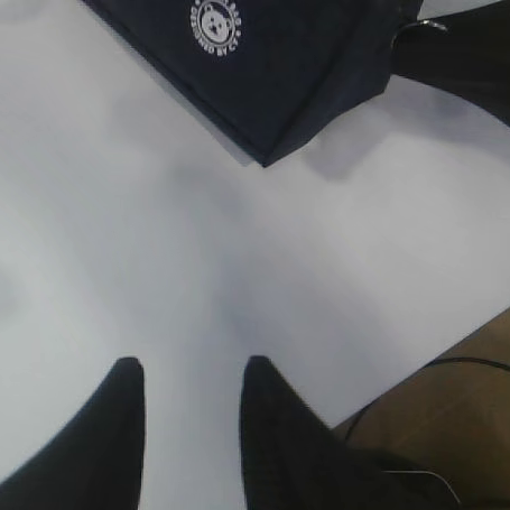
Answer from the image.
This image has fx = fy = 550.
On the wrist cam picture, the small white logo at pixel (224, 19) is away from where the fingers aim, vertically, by 8.4 cm up.
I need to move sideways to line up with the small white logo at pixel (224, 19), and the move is 1.6 cm to the right.
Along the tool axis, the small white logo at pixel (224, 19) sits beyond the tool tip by 19.7 cm.
